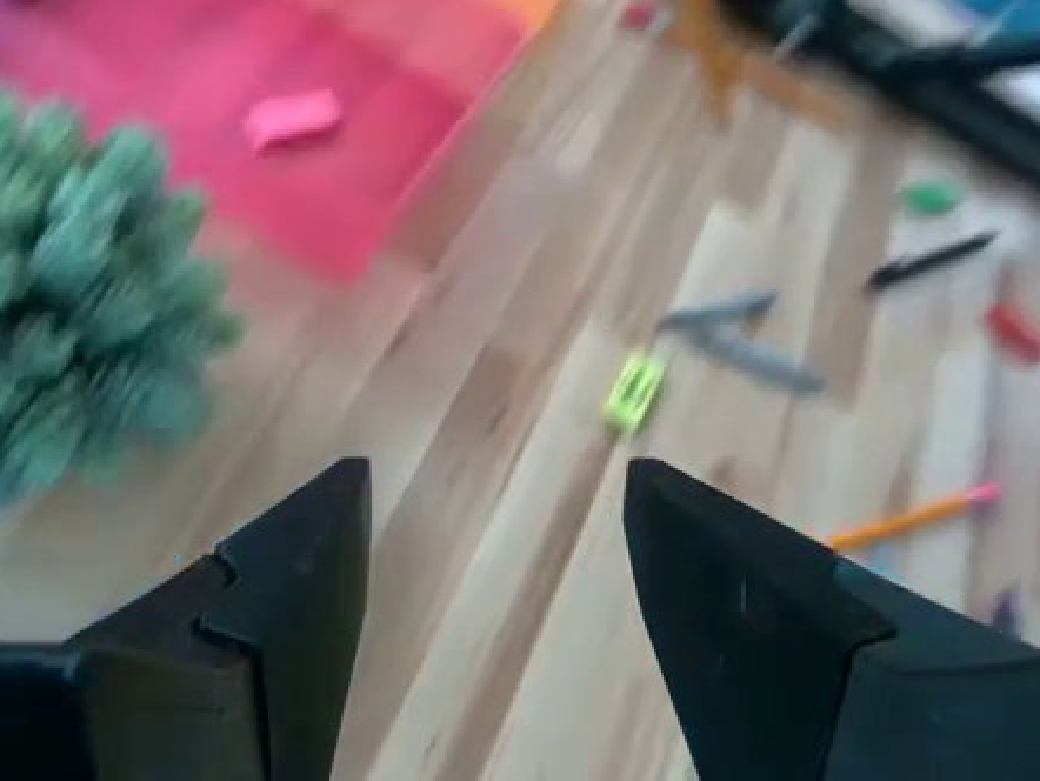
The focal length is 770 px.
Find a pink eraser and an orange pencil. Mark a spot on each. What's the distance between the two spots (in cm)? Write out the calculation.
Pink eraser: pixel (288, 118), depth: about 43.7 cm
Orange pencil: pixel (951, 506), depth: about 44.7 cm
Offset across the image: about 45.0 cm
Depth offset = 44.7 - 43.7 = 1.0 cm
Straight-line distance = sqrt(offset across the image^2 + depth offset^2) = sqrt(45.0^2 + 1.0^2) = 45.0 cm
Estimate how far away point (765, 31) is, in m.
0.604
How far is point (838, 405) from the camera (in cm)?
46.1
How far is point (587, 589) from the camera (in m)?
0.370
